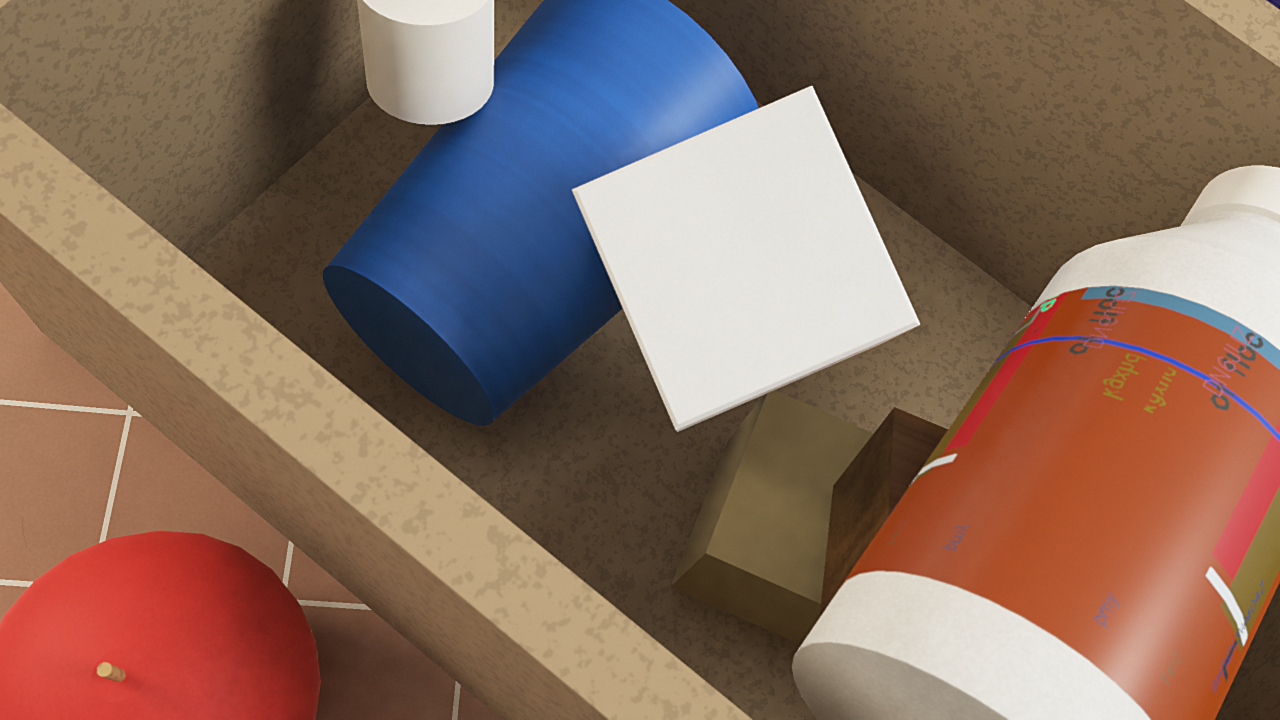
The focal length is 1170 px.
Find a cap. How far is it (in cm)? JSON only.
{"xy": [428, 57], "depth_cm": 24.9}
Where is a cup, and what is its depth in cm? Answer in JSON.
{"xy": [505, 210], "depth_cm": 25.6}
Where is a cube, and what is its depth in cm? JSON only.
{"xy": [745, 258], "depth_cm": 21.4}
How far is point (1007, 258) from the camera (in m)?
0.34
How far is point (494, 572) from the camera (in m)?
0.18
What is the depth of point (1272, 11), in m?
0.24
